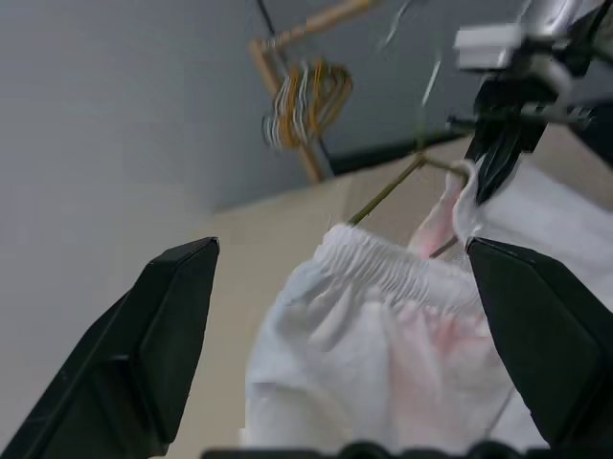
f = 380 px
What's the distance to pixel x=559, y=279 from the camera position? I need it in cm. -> 7.5 cm.
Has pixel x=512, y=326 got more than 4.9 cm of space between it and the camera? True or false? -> True.
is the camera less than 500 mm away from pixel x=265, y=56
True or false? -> False.
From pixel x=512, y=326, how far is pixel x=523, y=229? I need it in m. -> 0.267 m.
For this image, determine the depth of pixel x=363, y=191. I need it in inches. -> 29.0 in.
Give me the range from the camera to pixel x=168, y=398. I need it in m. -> 0.070 m.
